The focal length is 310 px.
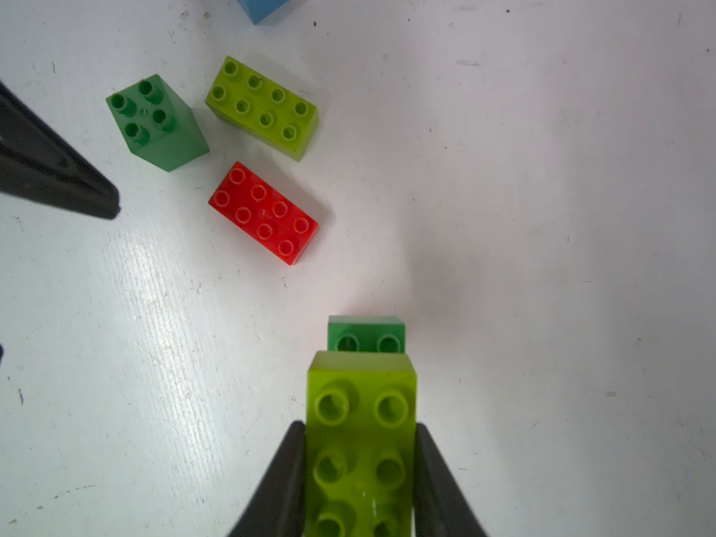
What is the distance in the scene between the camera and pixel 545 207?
0.758 ft

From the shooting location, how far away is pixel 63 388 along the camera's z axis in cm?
20.8

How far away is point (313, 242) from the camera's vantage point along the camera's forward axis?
8.61 inches

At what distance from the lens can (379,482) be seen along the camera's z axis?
8.0 cm

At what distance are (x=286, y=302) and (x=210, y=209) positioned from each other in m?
0.08

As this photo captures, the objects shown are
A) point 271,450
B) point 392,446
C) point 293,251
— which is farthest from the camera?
point 271,450

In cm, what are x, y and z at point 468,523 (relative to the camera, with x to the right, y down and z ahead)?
(2.2, 4.7, 6.2)

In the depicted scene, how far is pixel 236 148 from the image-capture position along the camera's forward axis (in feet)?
0.70

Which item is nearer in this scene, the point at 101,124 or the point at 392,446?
the point at 392,446

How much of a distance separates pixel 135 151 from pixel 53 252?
0.10 meters

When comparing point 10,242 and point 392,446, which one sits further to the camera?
point 10,242

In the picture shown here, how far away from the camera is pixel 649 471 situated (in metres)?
0.24

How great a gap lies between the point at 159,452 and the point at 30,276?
0.459 ft

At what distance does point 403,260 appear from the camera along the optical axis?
22.4 centimetres

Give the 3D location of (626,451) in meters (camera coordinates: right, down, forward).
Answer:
(0.205, 0.130, 0.239)

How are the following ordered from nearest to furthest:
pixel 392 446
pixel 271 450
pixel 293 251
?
1. pixel 392 446
2. pixel 293 251
3. pixel 271 450

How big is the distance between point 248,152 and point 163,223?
74 mm

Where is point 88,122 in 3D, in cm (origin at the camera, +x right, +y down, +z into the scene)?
(-18.2, -9.2, 20.6)

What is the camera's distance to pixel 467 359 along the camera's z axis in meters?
0.23

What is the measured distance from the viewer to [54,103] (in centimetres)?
20.4

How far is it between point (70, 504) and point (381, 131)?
32.0 cm

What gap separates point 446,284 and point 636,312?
0.488 ft

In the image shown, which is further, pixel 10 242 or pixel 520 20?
pixel 520 20
